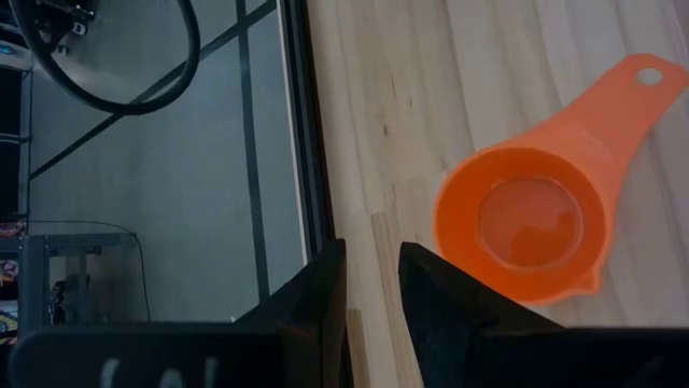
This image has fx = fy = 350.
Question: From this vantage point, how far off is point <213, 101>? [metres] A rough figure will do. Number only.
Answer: 1.9

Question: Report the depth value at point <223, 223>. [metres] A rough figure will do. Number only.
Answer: 1.8

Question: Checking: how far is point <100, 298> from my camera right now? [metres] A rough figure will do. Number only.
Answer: 2.6

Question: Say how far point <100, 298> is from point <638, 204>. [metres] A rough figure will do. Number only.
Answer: 3.3

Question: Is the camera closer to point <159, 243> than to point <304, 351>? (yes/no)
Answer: No

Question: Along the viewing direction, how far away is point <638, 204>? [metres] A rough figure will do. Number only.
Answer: 0.2

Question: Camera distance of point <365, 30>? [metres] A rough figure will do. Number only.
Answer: 0.3

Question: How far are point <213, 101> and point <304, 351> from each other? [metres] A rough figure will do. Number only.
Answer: 2.1

